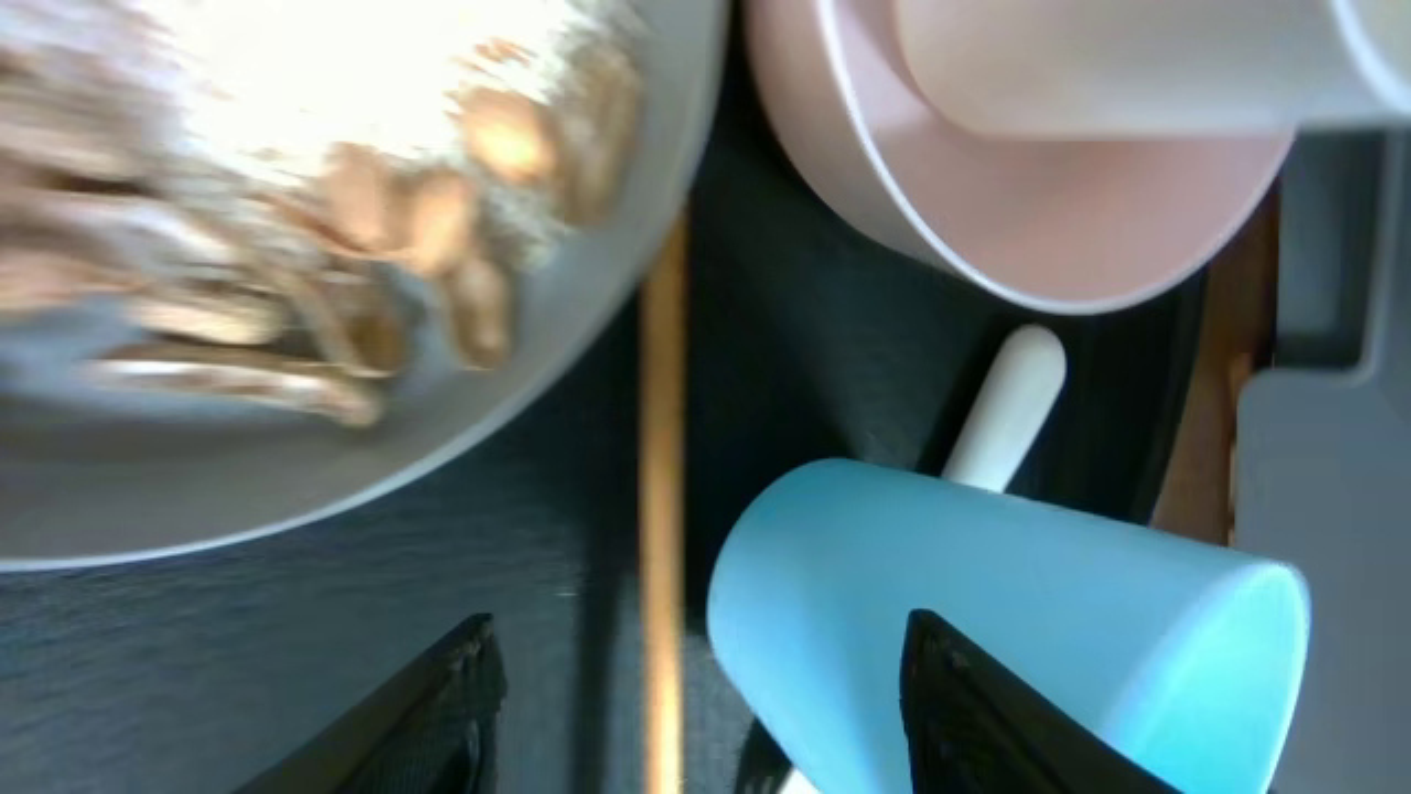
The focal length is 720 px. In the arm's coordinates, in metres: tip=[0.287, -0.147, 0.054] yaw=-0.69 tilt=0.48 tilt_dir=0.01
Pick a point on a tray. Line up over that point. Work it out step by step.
Tray: pixel (706, 717)
Going straight down, the gripper lands at: (592, 512)
Offset right in the picture ≈ 0.027 m
Offset up in the picture ≈ -0.055 m
Picture right, in the arm's axes = (cos(yaw), sin(yaw)) = (cos(-0.69), sin(-0.69)) = (0.771, -0.637)
Picture up, in the arm's axes = (-sin(yaw), cos(yaw)) = (0.637, 0.771)
Move = offset right × picture right + offset up × picture up = 0.027 × (0.771, -0.637) + (-0.055) × (0.637, 0.771) = (-0.014, -0.060) m
Target = tip + move = (0.287, -0.147) + (-0.014, -0.060) = (0.273, -0.207) m
Distance to move = √((-0.014)² + (-0.060)²) = 0.062 m
Lined up to begin with (within 0.02 m)? 0.062 ≥ 0.02, so no
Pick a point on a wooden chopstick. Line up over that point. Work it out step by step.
Wooden chopstick: pixel (658, 486)
Going straight down, the gripper lands at: (592, 512)
Offset right in the picture ≈ 0.011 m
Offset up in the picture ≈ 0.008 m
Picture right, in the arm's axes = (cos(yaw), sin(yaw)) = (cos(-0.69), sin(-0.69)) = (0.771, -0.637)
Picture up, in the arm's axes = (-sin(yaw), cos(yaw)) = (0.637, 0.771)
Move = offset right × picture right + offset up × picture up = 0.011 × (0.771, -0.637) + 0.008 × (0.637, 0.771) = (0.014, -0.001) m
Target = tip + move = (0.287, -0.147) + (0.014, -0.001) = (0.301, -0.148) m
Distance to move = √(0.014² + (-0.001)²) = 0.014 m
Lined up to begin with (within 0.02 m)? 0.014 < 0.02, so yes
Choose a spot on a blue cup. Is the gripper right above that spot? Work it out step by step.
Blue cup: pixel (993, 618)
Going straight down, the gripper lands at: (592, 512)
Offset right in the picture ≈ 0.041 m
Offset up in the picture ≈ 0.002 m
Picture right, in the arm's axes = (cos(yaw), sin(yaw)) = (cos(-0.69), sin(-0.69)) = (0.771, -0.637)
Picture up, in the arm's axes = (-sin(yaw), cos(yaw)) = (0.637, 0.771)
Move = offset right × picture right + offset up × picture up = 0.041 × (0.771, -0.637) + 0.002 × (0.637, 0.771) = (0.033, -0.025) m
Target = tip + move = (0.287, -0.147) + (0.033, -0.025) = (0.320, -0.172) m
Distance to move = √(0.033² + (-0.025)²) = 0.041 m
Lined up (within 0.02 m)? 0.041 ≥ 0.02, so no
